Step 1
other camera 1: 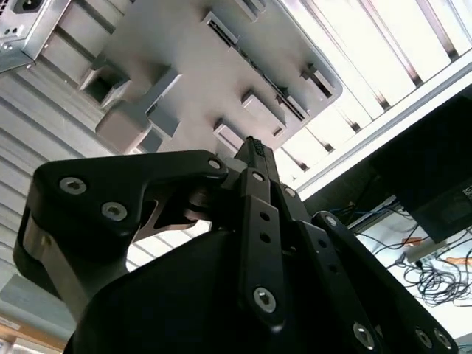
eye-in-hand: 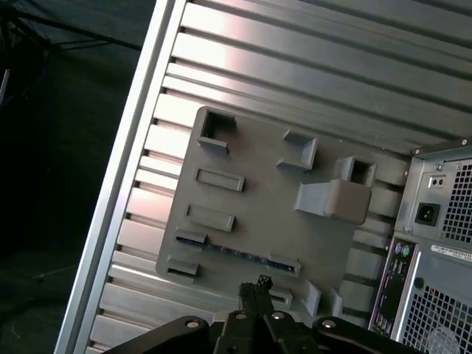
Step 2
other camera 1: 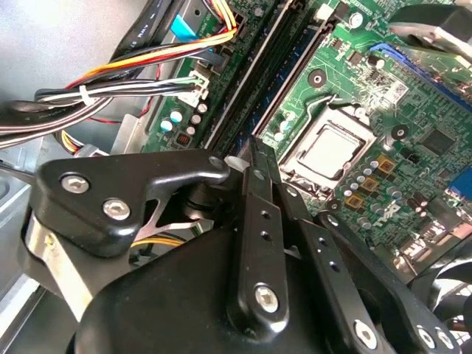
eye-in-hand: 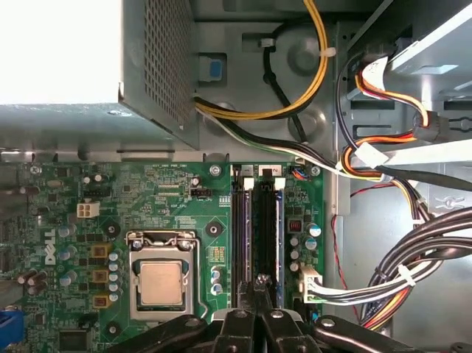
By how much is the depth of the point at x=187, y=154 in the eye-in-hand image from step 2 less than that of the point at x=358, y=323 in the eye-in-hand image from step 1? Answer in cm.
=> 13cm
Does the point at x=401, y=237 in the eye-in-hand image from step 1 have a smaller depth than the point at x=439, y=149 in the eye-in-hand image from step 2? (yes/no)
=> no
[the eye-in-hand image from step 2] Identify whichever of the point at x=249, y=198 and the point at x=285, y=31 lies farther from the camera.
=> the point at x=285, y=31
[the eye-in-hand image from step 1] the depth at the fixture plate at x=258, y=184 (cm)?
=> 35cm
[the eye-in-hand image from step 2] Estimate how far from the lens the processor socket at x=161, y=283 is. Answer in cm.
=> 21cm
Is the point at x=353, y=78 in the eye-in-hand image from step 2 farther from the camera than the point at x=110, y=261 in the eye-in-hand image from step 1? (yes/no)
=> no
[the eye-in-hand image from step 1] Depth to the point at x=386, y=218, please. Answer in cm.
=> 36cm
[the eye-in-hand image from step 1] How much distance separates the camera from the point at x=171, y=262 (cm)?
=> 33cm
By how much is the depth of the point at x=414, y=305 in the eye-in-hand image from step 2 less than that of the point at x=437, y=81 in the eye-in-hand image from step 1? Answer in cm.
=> 12cm
